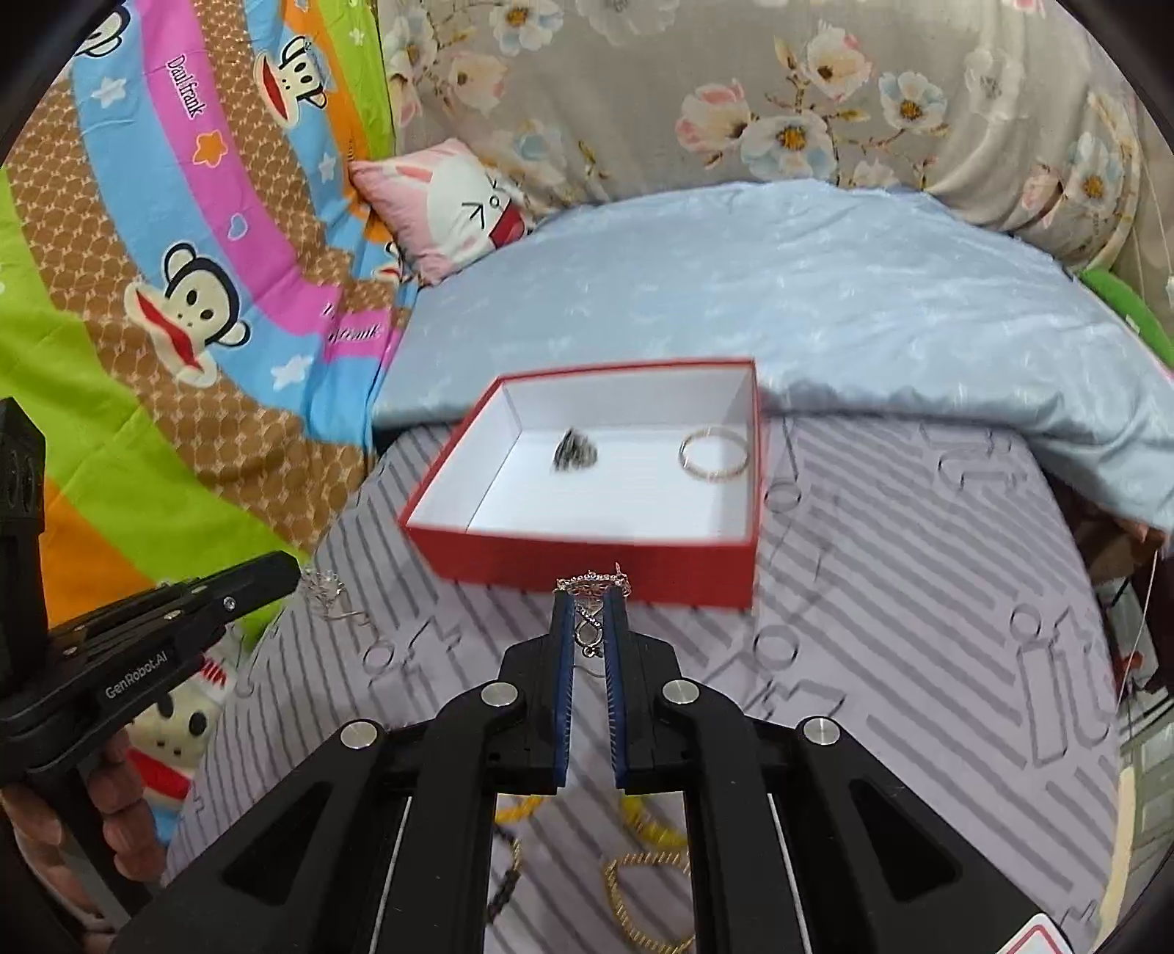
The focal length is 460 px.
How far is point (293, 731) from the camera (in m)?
0.254
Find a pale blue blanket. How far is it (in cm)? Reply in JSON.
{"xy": [870, 299], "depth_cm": 42.7}
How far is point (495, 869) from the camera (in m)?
0.176
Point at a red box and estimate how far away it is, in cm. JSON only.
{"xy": [491, 514], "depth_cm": 37.2}
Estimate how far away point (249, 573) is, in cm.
14.1
